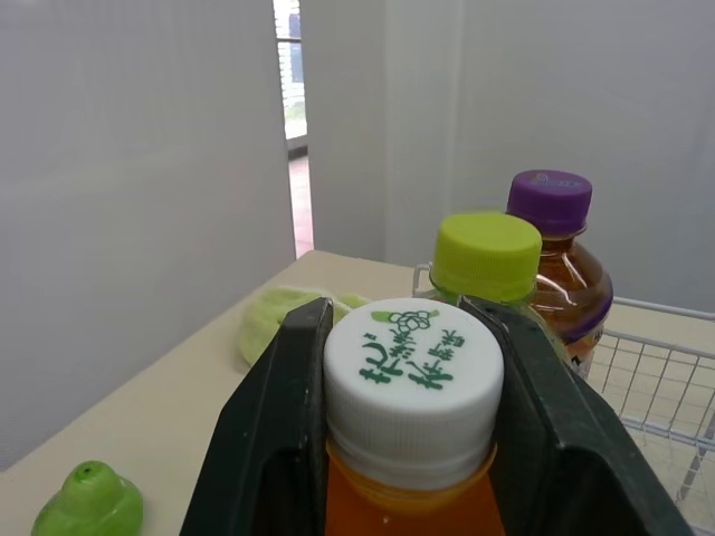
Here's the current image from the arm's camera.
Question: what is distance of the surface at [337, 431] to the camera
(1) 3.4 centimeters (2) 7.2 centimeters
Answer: 2

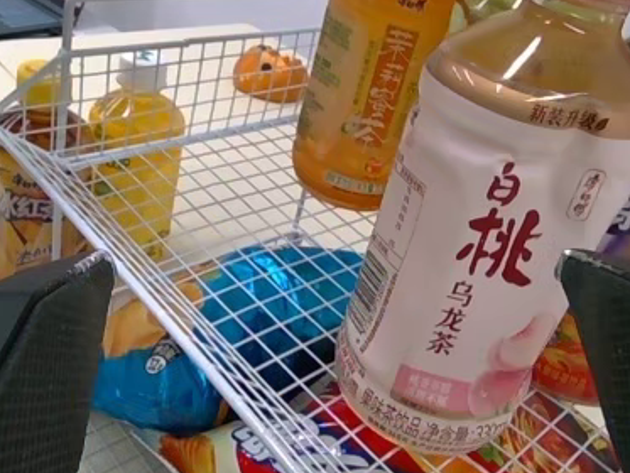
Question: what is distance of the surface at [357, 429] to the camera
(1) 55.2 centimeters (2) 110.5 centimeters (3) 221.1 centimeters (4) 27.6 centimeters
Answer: 4

